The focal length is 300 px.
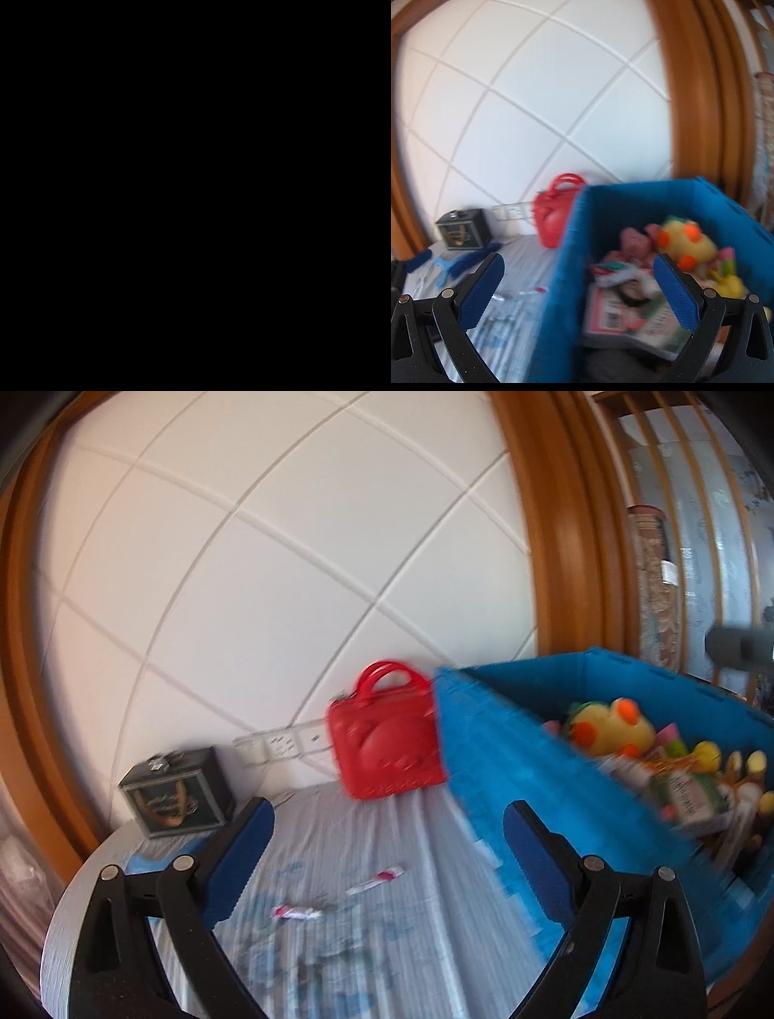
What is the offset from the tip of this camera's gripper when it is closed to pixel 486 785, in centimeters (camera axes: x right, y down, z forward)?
(12.5, 4.9, 21.8)

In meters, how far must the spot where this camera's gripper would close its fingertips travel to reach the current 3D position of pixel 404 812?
0.517

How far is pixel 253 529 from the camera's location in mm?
523

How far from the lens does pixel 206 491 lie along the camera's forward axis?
1.472 ft

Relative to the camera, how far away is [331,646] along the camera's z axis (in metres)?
0.666

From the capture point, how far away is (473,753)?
38.1cm

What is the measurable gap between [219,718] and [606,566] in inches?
45.11

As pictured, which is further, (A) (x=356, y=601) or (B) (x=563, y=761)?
(A) (x=356, y=601)

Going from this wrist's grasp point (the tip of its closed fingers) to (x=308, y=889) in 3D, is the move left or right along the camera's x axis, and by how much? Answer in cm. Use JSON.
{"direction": "left", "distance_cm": 13.6}

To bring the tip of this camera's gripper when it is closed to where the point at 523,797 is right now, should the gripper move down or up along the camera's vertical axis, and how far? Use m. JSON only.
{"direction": "down", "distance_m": 0.043}

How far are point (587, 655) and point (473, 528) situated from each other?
1.418 ft

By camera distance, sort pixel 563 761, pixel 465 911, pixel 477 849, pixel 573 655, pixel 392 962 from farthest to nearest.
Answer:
pixel 573 655 → pixel 477 849 → pixel 465 911 → pixel 392 962 → pixel 563 761

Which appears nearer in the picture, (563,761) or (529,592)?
(563,761)

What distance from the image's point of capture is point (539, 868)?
7.9 cm

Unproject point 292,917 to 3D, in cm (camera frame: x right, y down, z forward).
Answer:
(-15.3, 32.5, 39.1)

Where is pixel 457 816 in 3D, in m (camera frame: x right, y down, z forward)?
(0.148, 0.203, 0.579)

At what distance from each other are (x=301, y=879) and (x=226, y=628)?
1.808 feet

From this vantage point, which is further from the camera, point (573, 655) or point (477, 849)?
point (573, 655)

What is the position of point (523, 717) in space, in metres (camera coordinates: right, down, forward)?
(0.138, -0.001, 0.279)

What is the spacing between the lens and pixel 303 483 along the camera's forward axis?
51.1cm

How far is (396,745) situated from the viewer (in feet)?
1.964

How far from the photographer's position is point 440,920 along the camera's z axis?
0.365 m

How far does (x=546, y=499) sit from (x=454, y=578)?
14.58 inches

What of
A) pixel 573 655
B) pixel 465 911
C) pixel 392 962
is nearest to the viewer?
pixel 392 962

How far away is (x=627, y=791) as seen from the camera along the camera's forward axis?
0.476 ft

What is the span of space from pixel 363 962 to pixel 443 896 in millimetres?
164

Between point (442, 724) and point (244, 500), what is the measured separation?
0.667m
